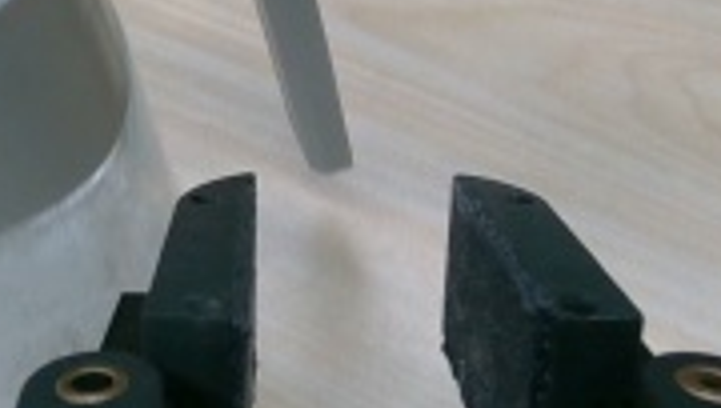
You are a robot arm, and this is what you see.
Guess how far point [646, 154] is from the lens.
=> 211 millimetres.
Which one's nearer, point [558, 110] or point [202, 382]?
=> Point [202, 382].
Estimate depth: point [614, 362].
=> 78 millimetres.
